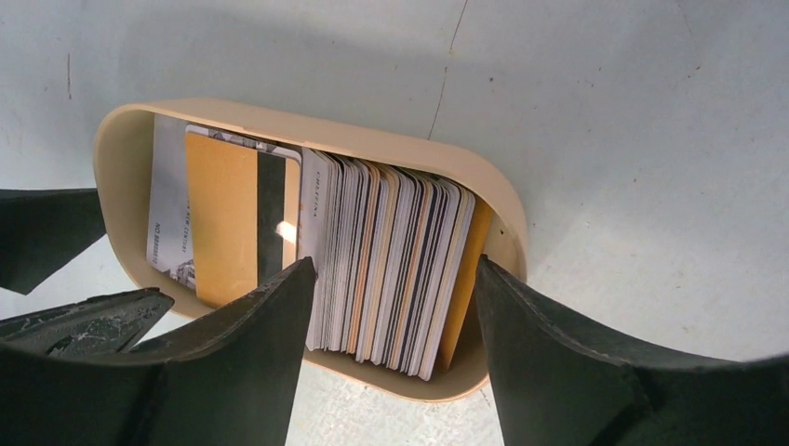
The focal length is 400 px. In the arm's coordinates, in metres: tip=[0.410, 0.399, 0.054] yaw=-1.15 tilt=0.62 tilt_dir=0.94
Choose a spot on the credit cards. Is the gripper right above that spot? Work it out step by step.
Credit cards: pixel (391, 269)
Going straight down, the gripper lands at: (394, 267)
Offset right in the picture: about -0.002 m
Offset up in the picture: about -0.001 m
Picture right, in the arm's axes = (cos(yaw), sin(yaw)) = (cos(-1.15), sin(-1.15)) = (0.408, -0.913)
Picture up, in the arm's axes = (-sin(yaw), cos(yaw)) = (0.913, 0.408)
Move = offset right * picture right + offset up * picture up = -0.002 * (0.408, -0.913) + (-0.001) * (0.913, 0.408) = (-0.002, 0.001) m
Goal = tip + move = (0.410, 0.399) + (-0.002, 0.001) = (0.408, 0.400) m
Length of the move = sqrt((-0.002)^2 + 0.001^2) = 0.002 m
Lined up (within 0.02 m)? 0.002 < 0.02, so yes
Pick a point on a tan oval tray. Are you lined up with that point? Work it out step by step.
Tan oval tray: pixel (121, 149)
Going straight down, the gripper lands at: (394, 267)
Offset right in the picture: about -0.130 m
Offset up in the picture: about 0.036 m
Picture right, in the arm's axes = (cos(yaw), sin(yaw)) = (cos(-1.15), sin(-1.15)) = (0.408, -0.913)
Picture up, in the arm's axes = (-sin(yaw), cos(yaw)) = (0.913, 0.408)
Move = offset right * picture right + offset up * picture up = -0.130 * (0.408, -0.913) + 0.036 * (0.913, 0.408) = (-0.020, 0.133) m
Goal = tip + move = (0.410, 0.399) + (-0.020, 0.133) = (0.390, 0.532) m
Length of the move = sqrt((-0.020)^2 + 0.133^2) = 0.134 m
Lined up (within 0.02 m)? 0.134 >= 0.02, so no
